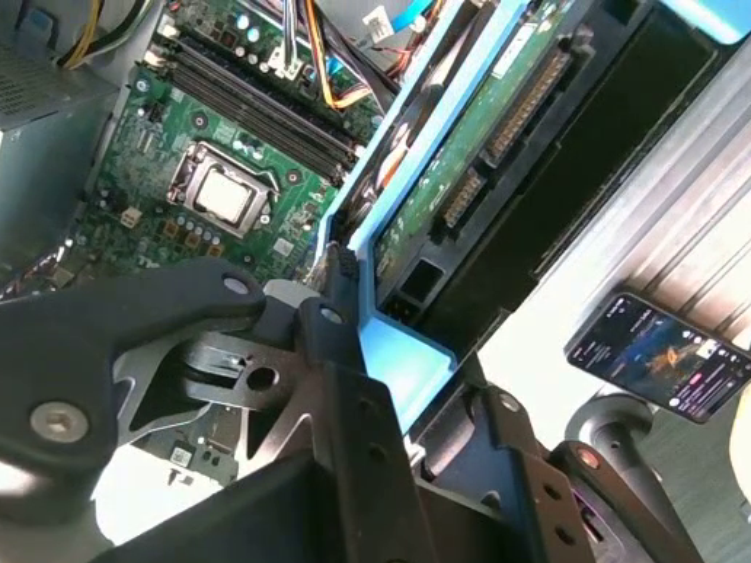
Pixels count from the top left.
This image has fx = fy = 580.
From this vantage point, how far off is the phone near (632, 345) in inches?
19.1

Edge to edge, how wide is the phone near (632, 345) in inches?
3.1

